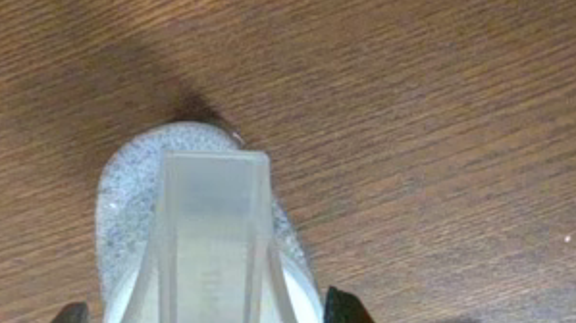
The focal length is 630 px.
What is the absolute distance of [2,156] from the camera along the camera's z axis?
230 millimetres

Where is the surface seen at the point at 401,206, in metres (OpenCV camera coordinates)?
(0.041, 0.016, 0.247)

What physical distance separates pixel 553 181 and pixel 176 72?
0.145m

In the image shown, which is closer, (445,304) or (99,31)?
(99,31)

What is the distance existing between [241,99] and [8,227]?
0.341ft

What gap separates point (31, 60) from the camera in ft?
0.746

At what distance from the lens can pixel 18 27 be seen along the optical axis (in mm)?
226

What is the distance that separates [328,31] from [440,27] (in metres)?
0.041

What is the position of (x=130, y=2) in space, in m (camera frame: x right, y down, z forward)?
(-0.060, -0.061, 0.229)

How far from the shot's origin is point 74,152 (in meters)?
0.232

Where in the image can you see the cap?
(205, 270)

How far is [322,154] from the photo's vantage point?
9.54 inches

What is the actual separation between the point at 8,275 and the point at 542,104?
0.696 feet

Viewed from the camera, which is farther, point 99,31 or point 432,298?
point 432,298

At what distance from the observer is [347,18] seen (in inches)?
9.39

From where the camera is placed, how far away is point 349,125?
9.54 inches

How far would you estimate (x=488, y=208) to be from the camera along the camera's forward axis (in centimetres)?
25.0
